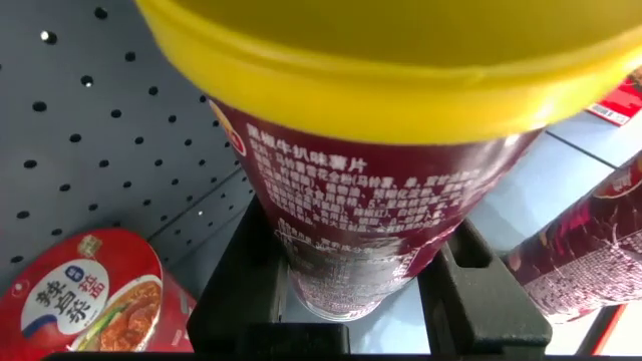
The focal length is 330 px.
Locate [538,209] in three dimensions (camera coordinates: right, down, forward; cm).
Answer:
(20.6, 2.2, 30.9)

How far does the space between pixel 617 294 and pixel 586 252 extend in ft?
0.090

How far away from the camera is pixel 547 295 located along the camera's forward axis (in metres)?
0.218

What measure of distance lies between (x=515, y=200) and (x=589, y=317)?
0.387ft

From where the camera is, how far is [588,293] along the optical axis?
0.192 metres

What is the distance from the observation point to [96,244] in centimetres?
22.2

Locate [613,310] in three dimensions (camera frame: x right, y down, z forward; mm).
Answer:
(205, 87, 227)

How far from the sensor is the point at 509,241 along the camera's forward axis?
0.292 m

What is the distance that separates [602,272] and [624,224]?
0.034 meters

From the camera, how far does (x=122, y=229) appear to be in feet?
0.765

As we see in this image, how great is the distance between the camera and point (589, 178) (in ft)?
1.069

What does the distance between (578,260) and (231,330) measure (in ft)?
0.677

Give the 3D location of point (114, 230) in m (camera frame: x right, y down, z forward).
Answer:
(-0.145, 0.031, 0.231)

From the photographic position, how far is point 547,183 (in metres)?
0.325

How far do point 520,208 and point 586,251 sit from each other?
0.136 meters

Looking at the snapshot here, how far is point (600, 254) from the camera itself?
17.4cm

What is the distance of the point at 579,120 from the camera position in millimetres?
371
